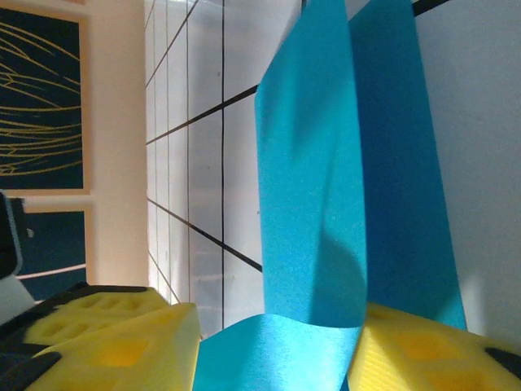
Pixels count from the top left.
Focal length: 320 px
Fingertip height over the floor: 37 mm
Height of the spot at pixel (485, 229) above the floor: 0 mm
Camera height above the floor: 80 mm
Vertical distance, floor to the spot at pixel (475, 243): 0 mm
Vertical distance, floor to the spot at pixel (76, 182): 120 mm
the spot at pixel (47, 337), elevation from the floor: 99 mm
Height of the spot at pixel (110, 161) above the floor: 59 mm
